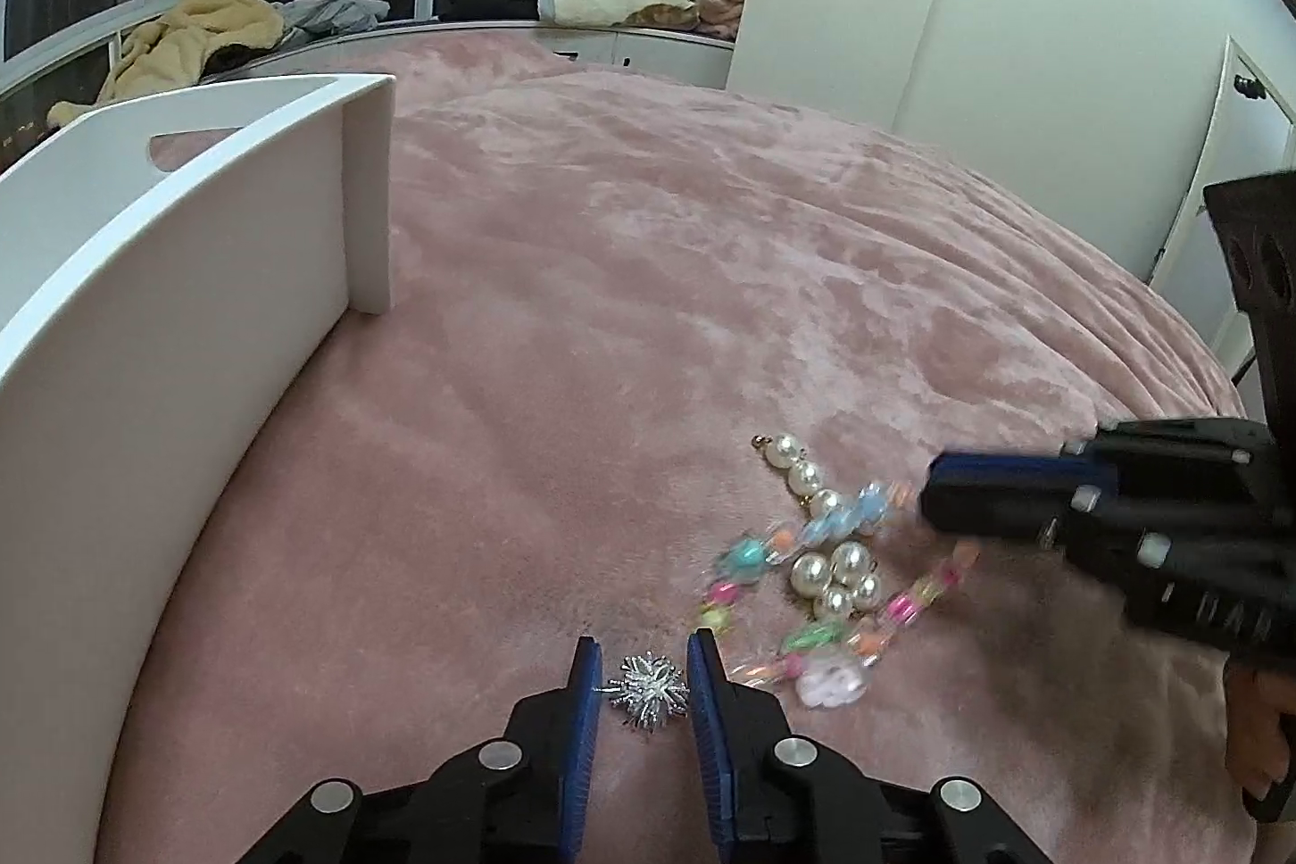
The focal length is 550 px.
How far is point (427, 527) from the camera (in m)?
0.137
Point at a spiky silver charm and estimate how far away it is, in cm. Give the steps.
Position in the image: (652, 689)
Edge pixels: (623, 661), (670, 717)
Apparent size = sqrt((670 - 623)**2 + (717 - 661)**2) = 73 px
True size ~ 1.7 cm
Distance = focal length * true size / apparent size = 550 * 1.7 / 73 = 12.8 cm
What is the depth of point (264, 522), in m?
0.129
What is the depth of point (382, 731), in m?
0.108
